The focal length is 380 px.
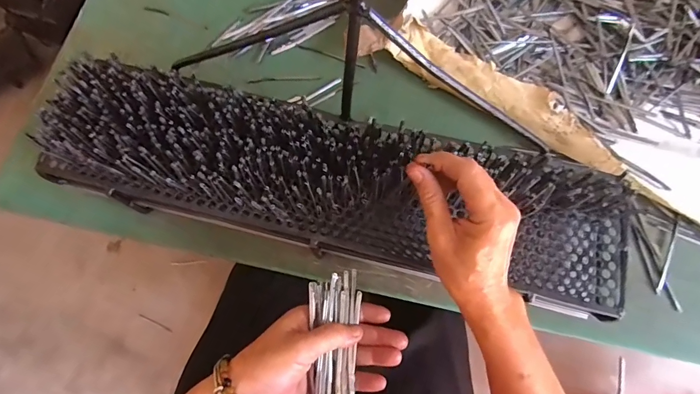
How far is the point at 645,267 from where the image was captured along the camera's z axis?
17.91 inches

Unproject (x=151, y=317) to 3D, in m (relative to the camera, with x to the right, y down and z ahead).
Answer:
(-0.538, 0.326, 1.024)

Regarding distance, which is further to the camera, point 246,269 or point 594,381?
point 594,381

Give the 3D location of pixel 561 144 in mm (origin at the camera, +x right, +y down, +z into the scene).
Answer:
(259, -65, 467)

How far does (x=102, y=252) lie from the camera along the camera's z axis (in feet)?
3.478

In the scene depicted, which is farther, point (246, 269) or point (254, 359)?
point (246, 269)

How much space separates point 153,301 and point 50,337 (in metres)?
0.284

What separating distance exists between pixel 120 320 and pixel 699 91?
4.225ft

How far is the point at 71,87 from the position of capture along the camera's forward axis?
381 millimetres

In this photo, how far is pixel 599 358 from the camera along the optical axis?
1014 mm

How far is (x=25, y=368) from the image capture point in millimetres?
940

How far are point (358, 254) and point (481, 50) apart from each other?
0.338 m

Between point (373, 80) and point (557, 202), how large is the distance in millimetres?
290

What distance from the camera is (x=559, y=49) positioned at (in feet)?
1.730

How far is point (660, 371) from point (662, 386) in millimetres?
40

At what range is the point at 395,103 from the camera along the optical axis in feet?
1.806

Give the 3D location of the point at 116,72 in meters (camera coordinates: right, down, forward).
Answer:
(-0.238, -0.127, 0.384)

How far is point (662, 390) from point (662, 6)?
959 mm

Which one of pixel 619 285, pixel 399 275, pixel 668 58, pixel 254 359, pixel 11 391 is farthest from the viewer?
pixel 11 391

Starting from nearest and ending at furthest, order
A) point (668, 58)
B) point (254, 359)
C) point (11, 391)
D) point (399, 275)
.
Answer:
1. point (254, 359)
2. point (399, 275)
3. point (668, 58)
4. point (11, 391)

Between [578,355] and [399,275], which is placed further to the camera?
[578,355]

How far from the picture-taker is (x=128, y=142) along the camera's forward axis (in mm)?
360

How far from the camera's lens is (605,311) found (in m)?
0.361
